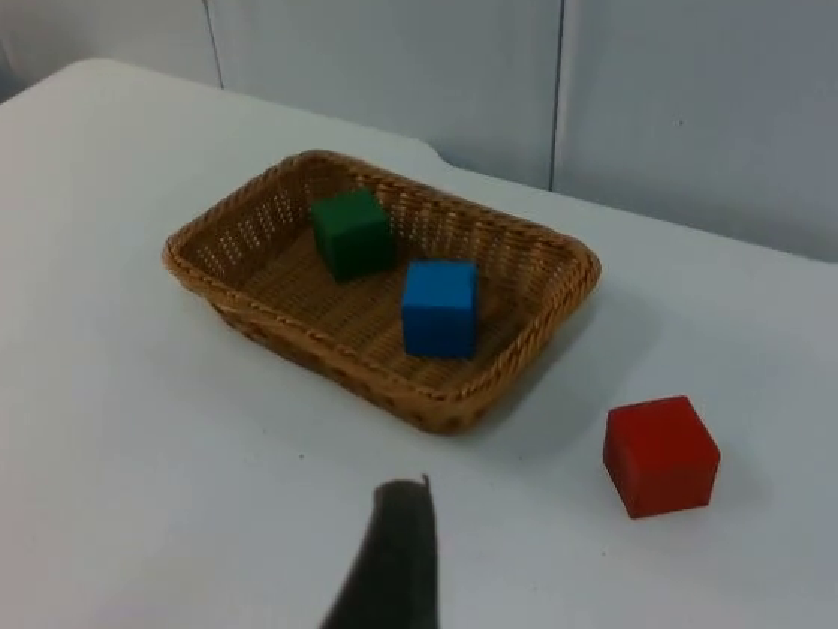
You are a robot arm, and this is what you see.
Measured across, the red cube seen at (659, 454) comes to 67 millimetres.
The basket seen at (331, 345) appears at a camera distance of 601 millimetres.
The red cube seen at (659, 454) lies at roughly 531 millimetres from the camera.
